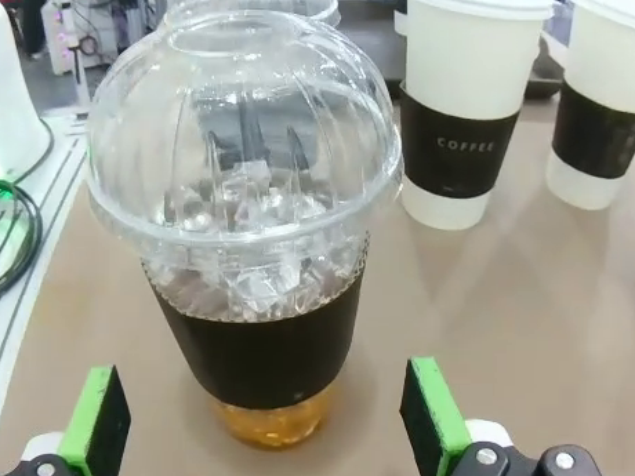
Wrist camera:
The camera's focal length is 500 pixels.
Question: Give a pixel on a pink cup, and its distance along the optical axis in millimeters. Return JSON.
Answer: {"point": null, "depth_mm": null}

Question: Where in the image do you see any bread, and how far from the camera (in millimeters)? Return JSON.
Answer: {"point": null, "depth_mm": null}

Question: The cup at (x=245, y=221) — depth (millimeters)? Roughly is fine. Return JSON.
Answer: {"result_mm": 107}

